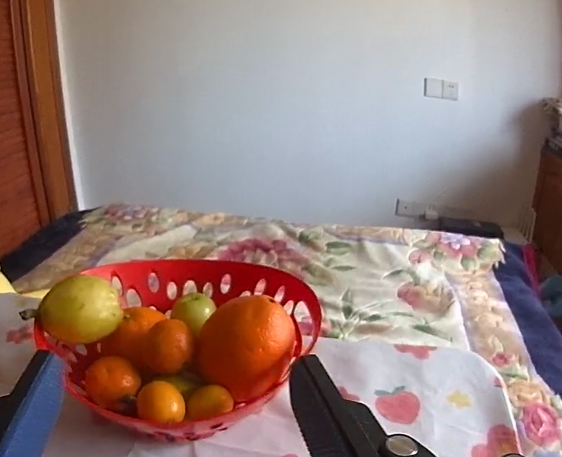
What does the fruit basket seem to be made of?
It seems to be made of plastic.
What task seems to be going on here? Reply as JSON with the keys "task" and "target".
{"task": "possibly reaching toward a basket to pick up or place fruit", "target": "fruit in the basket"}
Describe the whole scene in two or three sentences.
A basket of mixed fruit sits on a white cloth with a fruit print, with parts of a gripper visible at the bottom of the view. Behind it is a bed or similar surface covered with a floral spread. A plain pale wall with switches and sockets fills the background.
What depth would a depth sensor at the camera report for the small green apple near (194, 310)? I need it in meters. Return JSON.
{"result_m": 0.41}
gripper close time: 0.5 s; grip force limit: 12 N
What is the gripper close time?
The gripper close time is 0.5 s.
What's the depth of the yellow-green lemon-like fruit near (82, 317) in this frame? I need it in meters. Return JSON.
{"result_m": 0.31}
